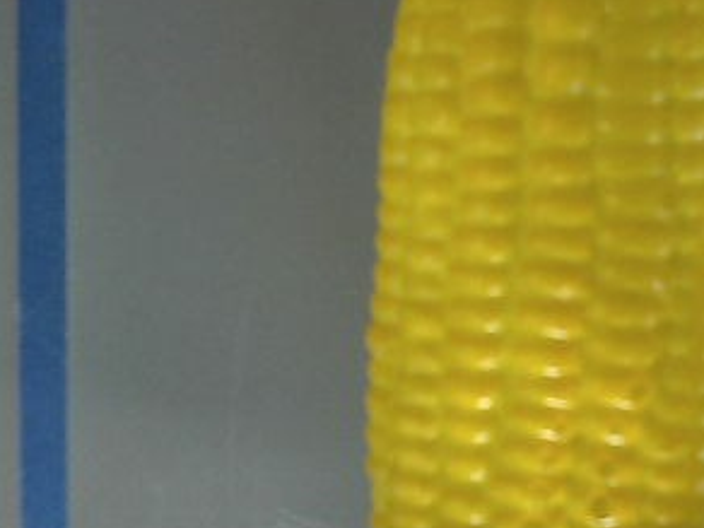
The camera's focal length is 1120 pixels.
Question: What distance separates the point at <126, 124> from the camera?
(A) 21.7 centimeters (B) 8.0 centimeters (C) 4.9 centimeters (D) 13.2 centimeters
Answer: A

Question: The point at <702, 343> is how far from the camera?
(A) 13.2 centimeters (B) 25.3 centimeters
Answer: A

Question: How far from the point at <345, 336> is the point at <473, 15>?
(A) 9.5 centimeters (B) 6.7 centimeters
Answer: A

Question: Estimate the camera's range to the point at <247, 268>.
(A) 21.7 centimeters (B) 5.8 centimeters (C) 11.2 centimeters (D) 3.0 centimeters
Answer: A

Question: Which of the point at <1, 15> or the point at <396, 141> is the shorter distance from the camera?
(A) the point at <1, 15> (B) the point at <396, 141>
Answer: B

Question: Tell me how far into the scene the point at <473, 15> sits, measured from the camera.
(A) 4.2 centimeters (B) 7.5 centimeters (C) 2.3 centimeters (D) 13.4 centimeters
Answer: D

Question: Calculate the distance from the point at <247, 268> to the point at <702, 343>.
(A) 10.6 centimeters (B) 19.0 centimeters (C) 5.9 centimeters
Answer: A

